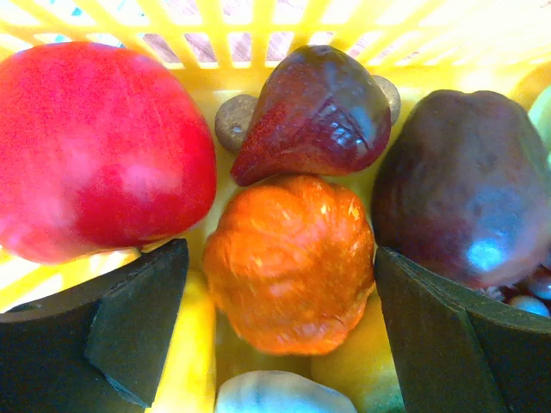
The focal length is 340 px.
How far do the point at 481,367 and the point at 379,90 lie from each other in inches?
3.32

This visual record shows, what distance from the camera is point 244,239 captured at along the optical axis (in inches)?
4.70

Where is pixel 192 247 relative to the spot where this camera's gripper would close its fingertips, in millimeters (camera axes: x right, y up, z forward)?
(-44, 0, 19)

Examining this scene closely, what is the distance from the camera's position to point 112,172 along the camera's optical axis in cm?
9.6

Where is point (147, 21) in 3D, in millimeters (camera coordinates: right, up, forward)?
(-38, 53, 95)

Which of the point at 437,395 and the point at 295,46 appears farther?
the point at 295,46

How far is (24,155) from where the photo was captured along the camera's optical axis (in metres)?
0.09

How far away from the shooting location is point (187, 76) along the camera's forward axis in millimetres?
145

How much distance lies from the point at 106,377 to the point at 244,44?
0.12 meters

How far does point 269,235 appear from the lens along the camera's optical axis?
0.12 meters

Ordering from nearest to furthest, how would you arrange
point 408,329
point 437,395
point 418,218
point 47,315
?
point 47,315 → point 437,395 → point 408,329 → point 418,218

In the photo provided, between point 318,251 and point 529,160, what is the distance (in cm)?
8.3

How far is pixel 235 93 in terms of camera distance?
15.7cm

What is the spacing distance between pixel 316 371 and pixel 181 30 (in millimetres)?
150

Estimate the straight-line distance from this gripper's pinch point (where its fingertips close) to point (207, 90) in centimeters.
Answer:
8.1

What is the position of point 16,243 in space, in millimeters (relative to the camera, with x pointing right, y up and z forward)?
(-79, -10, 100)

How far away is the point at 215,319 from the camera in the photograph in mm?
147

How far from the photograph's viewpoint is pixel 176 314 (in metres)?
0.14

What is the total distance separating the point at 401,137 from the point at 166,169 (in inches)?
3.86

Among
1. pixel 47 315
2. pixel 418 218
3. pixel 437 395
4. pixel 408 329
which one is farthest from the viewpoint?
pixel 418 218

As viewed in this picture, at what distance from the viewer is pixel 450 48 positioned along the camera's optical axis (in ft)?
0.45

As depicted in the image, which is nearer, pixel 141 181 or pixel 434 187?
pixel 141 181

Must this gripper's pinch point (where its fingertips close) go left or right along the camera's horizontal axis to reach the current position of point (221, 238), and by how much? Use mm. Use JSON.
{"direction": "left", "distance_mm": 21}

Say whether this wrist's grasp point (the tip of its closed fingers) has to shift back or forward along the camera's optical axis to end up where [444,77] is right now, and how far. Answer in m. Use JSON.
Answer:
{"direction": "forward", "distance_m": 0.019}

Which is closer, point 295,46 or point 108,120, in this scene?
point 108,120

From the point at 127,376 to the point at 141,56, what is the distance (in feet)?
0.33

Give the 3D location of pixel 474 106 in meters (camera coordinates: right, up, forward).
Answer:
(0.074, 0.039, 0.127)
